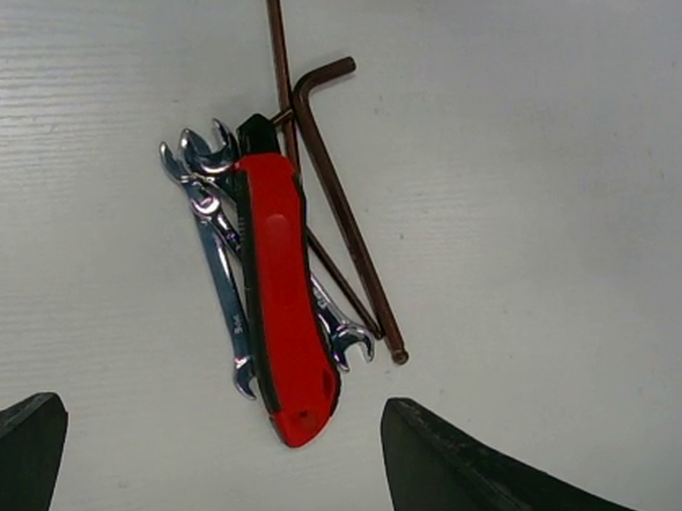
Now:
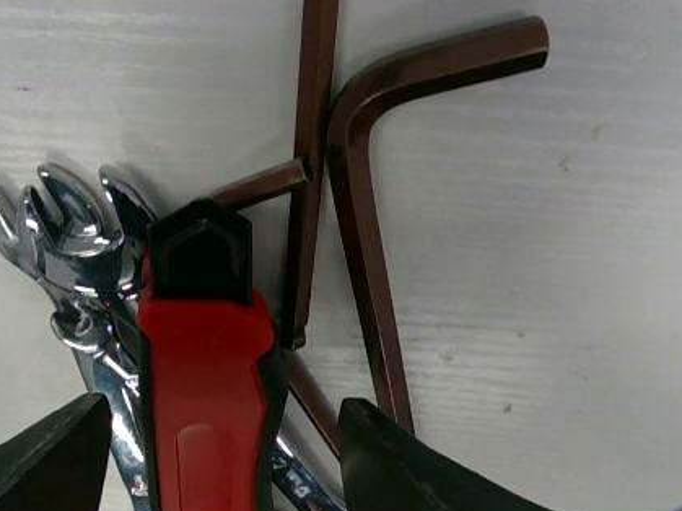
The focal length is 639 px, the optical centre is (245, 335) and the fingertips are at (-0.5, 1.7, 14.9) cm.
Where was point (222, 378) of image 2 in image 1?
[281, 185]
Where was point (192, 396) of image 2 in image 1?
[269, 197]
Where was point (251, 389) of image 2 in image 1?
[295, 191]
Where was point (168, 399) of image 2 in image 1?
[259, 201]
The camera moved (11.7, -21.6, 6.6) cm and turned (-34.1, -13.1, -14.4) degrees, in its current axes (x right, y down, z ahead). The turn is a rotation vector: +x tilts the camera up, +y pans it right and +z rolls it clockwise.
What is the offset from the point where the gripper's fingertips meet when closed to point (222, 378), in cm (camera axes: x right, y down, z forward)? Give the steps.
Match in image 1: (281, 185)
Lens distortion: small
Without the rotation = (281, 185) rotated by (34.1, 13.1, 14.4) degrees = (608, -335)
Parallax in y = -335 - 378 = -713 px
Pixels from centre = -335 - 335 = -670 px
Depth = (focal length × move down - pixels from centre × move ahead) / parallax = (639 × (-21.6) - (-670) × 6.6) / (-713) = (-13802.4 - (-4422)) / (-713) = -9380.4 / (-713) = 13.2 cm
Right of the camera = (x - centre x) × depth / focal length = (222 - 245) × 13.2 / 639 = -0.5 cm
Down from the camera = (y - centre y) × depth / focal length = (378 - 335) × 13.2 / 639 = 0.9 cm
Offset = (right, down, depth) - fingertips = (-0.5, 0.9, 13.2) - (-0.5, 1.7, 14.9) = (0.0, -0.8, -1.7) cm
Between the fingers? no
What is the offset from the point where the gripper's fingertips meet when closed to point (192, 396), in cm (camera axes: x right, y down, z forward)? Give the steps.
Match in image 1: (269, 197)
Lens distortion: small
Without the rotation = (269, 197) rotated by (34.1, 13.1, 14.4) degrees = (581, -312)
Parallax in y = -312 - 396 = -708 px
Pixels from centre = -312 - 335 = -647 px
Depth = (focal length × move down - pixels from centre × move ahead) / parallax = (639 × (-21.6) - (-647) × 6.6) / (-708) = (-13802.4 - (-4270.2)) / (-708) = -9532.2 / (-708) = 13.5 cm
Right of the camera = (x - centre x) × depth / focal length = (192 - 245) × 13.5 / 639 = -1.1 cm
Down from the camera = (y - centre y) × depth / focal length = (396 - 335) × 13.5 / 639 = 1.3 cm
Offset = (right, down, depth) - fingertips = (-1.1, 1.3, 13.5) - (-0.5, 1.7, 14.9) = (-0.6, -0.4, -1.4) cm
Between the fingers? maybe
